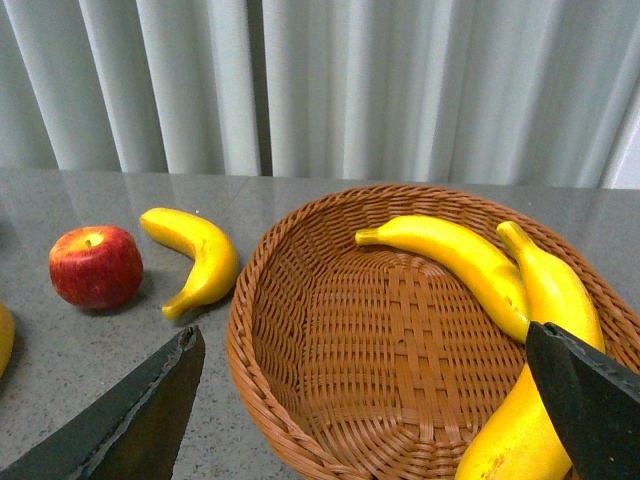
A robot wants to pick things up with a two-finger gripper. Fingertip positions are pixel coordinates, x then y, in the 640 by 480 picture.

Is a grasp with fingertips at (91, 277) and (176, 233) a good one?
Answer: No

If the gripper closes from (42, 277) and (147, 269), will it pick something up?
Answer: Yes

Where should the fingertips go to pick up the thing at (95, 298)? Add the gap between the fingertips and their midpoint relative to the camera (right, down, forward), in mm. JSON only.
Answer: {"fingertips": [[38, 288], [150, 252]], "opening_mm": 90, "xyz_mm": [-193, 22, 343]}

